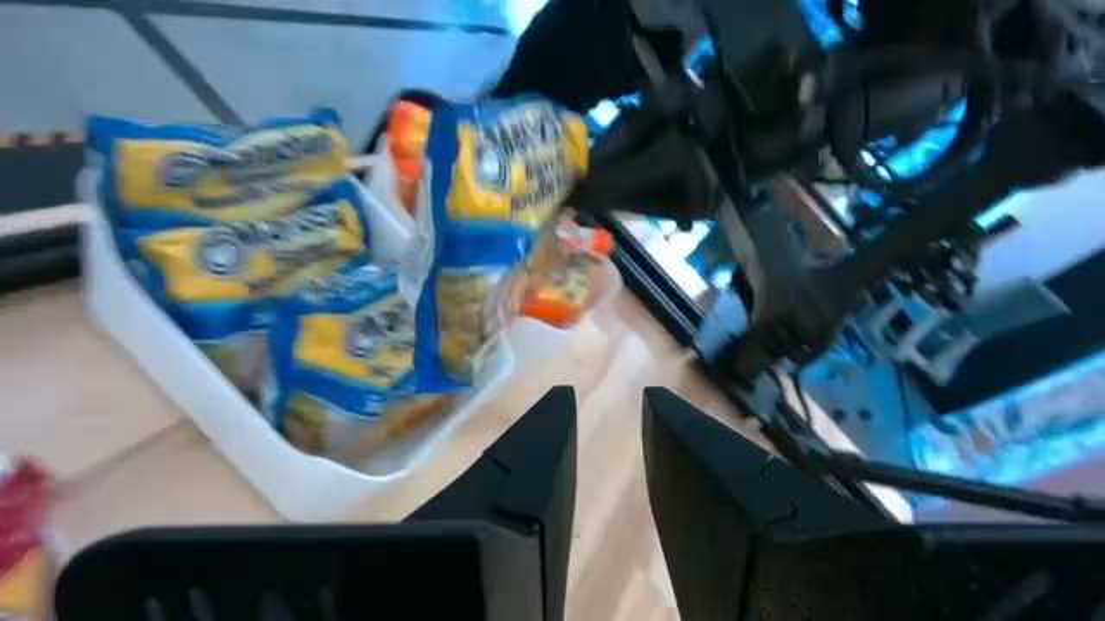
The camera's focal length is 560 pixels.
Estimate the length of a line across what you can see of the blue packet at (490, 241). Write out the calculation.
Real span ≈ 13.4 cm
Endpoints: (463, 386), (517, 98)
Span in the image = √((517 − 463)² + (386 − 98)²) = 293 px
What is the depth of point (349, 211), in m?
0.320
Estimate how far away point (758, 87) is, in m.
0.232
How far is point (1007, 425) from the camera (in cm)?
333.8
